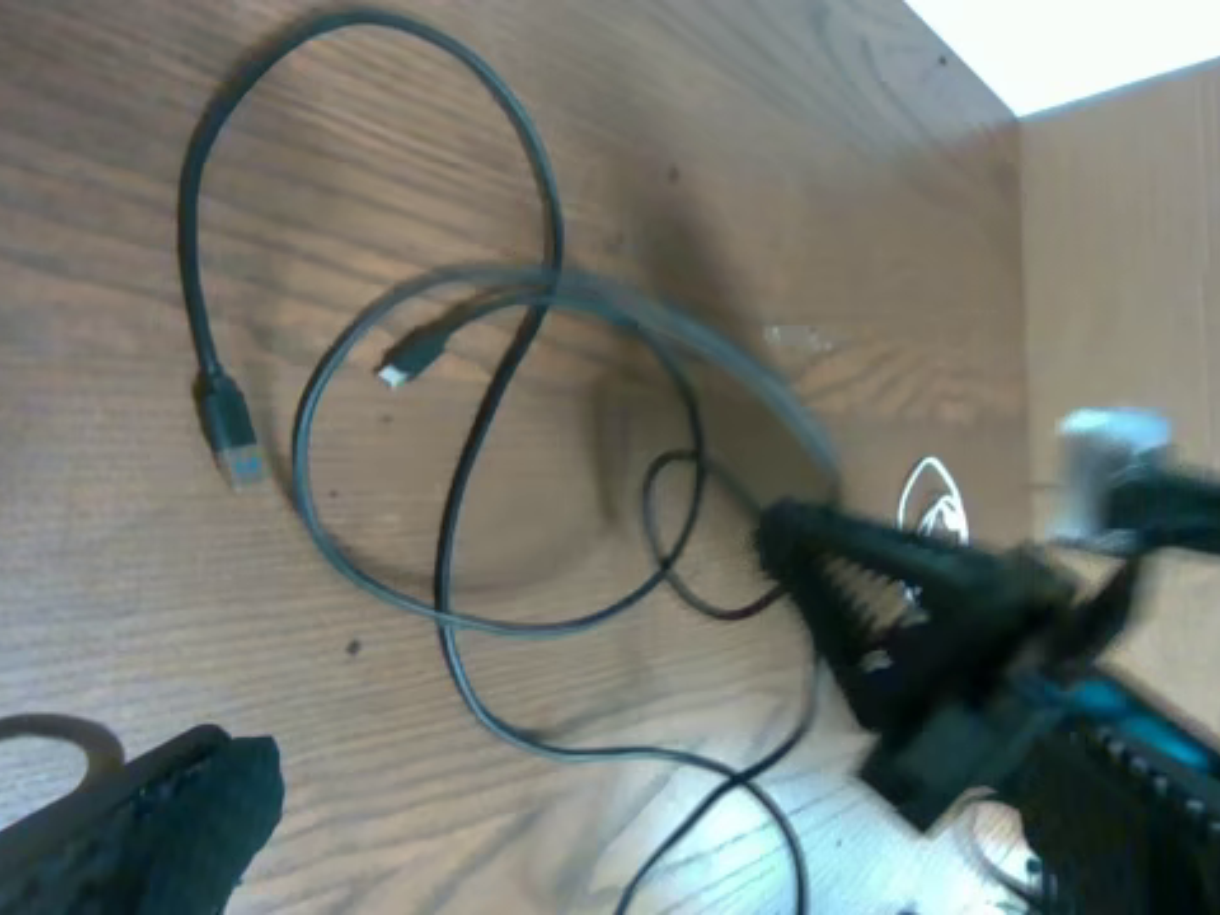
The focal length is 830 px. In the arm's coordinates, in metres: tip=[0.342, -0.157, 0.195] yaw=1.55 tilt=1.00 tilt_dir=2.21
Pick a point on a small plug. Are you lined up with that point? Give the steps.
Small plug: pixel (222, 407)
Where the gripper would land, going straight down: (60, 618)
Error right in the picture ~ 0.038 m
Error up in the picture ~ 0.062 m
Picture right, in the arm's axes = (cos(yaw), sin(yaw)) = (cos(1.55), sin(1.55)) = (0.021, 1.000)
Picture up, in the arm's axes = (-sin(yaw), cos(yaw)) = (-1.000, 0.021)
Move = error right * picture right + error up * picture up = 0.038 * (0.021, 1.000) + 0.062 * (-1.000, 0.021) = (-0.061, 0.039) m
Goal = tip + move = (0.342, -0.157) + (-0.061, 0.039) = (0.281, -0.118) m
Length of the move = sqrt((-0.061)**2 + 0.039**2) = 0.072 m
Lined up (within 0.02 m)? 0.072 >= 0.02, so no
